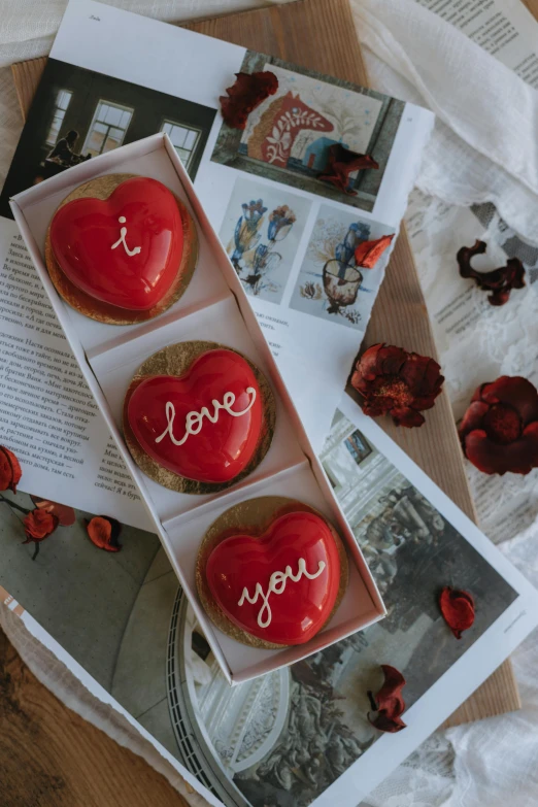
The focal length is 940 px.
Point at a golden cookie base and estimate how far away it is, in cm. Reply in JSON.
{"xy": [256, 527], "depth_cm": 49.2}
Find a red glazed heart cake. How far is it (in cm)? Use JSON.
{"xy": [198, 418], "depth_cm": 46.7}
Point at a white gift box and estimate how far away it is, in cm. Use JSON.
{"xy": [185, 324], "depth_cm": 49.3}
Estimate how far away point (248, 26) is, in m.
0.54
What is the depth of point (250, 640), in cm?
48.5
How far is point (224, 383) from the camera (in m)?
0.47
